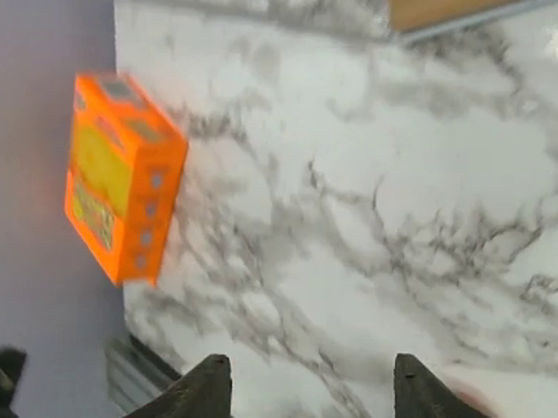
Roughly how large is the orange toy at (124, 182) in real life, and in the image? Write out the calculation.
Real span: about 16.3 cm
Endpoints: (116, 283), (134, 82)
Span in pixels = sqrt((134 - 116)^2 + (283 - 82)^2) = 202 px
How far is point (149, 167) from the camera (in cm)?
41.5
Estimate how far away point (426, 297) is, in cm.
29.9
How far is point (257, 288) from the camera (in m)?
0.40
